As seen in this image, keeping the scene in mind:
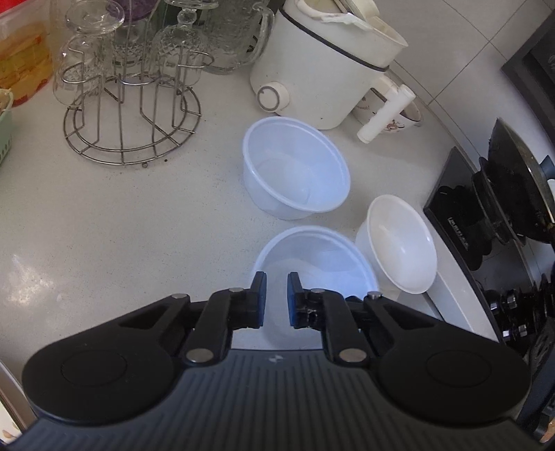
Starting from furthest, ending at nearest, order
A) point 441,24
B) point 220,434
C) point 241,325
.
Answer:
point 441,24 > point 241,325 > point 220,434

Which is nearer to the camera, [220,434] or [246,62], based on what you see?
[220,434]

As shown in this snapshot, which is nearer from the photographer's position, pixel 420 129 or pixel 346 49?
pixel 346 49

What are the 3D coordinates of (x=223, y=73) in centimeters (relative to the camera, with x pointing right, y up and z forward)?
(-8.1, 21.7, 34.7)

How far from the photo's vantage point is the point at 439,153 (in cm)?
56.3

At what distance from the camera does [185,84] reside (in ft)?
0.997

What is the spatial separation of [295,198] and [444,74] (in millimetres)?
752

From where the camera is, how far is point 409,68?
69.3 cm

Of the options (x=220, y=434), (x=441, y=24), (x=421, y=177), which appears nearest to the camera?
(x=220, y=434)

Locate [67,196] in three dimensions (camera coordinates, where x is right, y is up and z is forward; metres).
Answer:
(-0.194, 0.019, 0.182)

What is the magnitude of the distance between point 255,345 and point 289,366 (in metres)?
0.154

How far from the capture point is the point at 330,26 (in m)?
0.221

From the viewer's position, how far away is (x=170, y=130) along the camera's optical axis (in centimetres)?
26.1

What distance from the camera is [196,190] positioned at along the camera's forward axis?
243 mm

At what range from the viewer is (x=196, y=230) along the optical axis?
224 mm

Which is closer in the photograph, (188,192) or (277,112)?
(188,192)

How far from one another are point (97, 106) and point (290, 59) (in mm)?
237

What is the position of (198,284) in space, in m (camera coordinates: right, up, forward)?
(-0.065, -0.055, 0.203)

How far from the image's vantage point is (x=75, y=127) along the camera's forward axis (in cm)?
20.9

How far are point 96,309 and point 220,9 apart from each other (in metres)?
0.369

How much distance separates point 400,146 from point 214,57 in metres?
0.374

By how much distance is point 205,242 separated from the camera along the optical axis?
0.223 metres

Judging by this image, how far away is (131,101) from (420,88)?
33.31 inches
